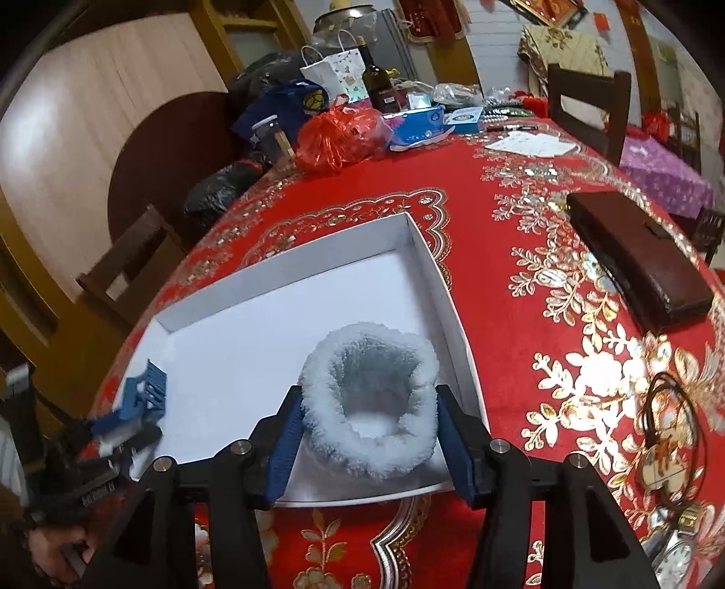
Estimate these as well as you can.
* **the fluffy white scrunchie seen at column 366, row 367_width:** 5.5 centimeters
* **viewer distance to the white shallow box seen at column 232, row 346:** 23.8 centimeters
* **the fluffy white scrunchie seen at column 366, row 367 z distance from camera:** 14.2 centimeters
